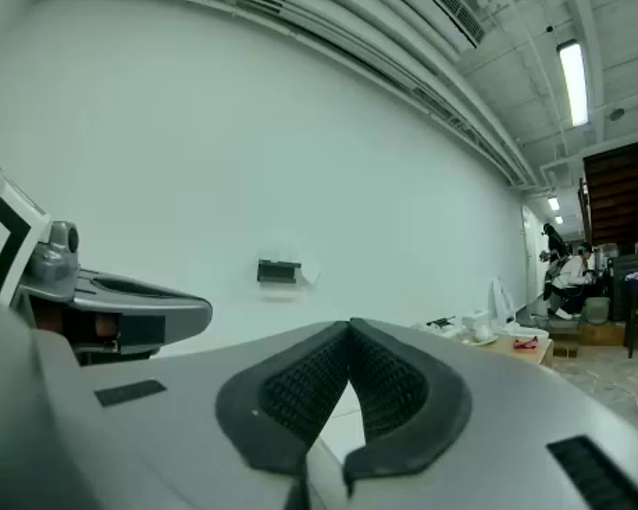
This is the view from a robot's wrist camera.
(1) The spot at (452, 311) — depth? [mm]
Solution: 1592
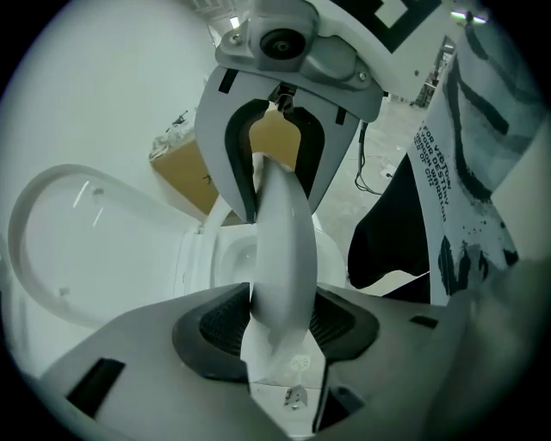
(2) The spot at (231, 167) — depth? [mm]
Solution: 80
